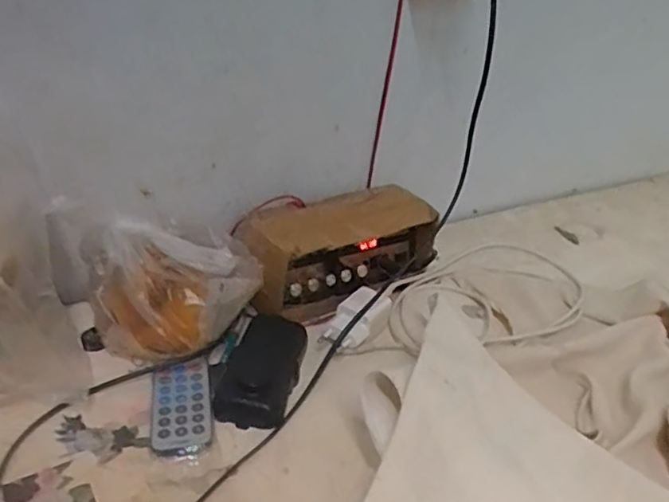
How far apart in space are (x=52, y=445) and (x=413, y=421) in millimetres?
230

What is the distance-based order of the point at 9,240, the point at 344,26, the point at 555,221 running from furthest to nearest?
the point at 555,221 > the point at 344,26 > the point at 9,240

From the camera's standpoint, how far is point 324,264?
543 mm

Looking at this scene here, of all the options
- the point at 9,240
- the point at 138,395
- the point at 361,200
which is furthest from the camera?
the point at 361,200

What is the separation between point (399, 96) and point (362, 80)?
0.042m

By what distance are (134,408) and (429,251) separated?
29.0 centimetres

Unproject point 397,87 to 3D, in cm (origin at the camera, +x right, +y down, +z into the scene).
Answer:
(5.9, -15.3, 56.8)

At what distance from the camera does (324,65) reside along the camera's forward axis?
0.495 metres

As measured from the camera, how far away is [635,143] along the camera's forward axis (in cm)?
87.2

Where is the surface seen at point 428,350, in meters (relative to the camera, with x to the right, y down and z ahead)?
(0.066, 0.070, 0.427)

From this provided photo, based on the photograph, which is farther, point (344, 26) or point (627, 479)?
point (344, 26)

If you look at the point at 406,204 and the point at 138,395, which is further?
the point at 406,204

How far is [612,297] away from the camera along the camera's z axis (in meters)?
0.602

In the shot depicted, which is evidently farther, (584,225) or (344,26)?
(584,225)

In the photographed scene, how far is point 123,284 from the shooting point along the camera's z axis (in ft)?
1.448

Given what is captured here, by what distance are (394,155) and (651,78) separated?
1.469 ft

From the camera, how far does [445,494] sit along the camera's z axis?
1.128ft

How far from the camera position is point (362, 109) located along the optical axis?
581mm

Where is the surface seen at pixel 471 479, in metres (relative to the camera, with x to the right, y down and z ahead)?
(0.080, 0.133, 0.356)

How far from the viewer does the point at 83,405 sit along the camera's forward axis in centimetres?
41.6

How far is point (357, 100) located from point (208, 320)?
0.819 feet

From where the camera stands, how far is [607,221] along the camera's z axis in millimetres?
774

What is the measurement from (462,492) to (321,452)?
103mm
